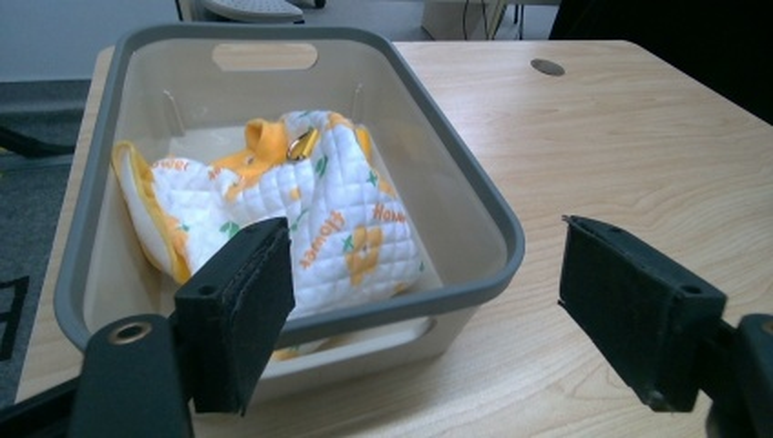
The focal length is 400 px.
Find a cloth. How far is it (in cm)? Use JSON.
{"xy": [194, 199], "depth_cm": 23.4}
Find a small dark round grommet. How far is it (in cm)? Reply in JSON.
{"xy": [544, 66], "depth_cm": 55.5}
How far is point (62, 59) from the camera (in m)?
1.205
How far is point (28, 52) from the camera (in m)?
1.163
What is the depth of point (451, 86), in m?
0.474
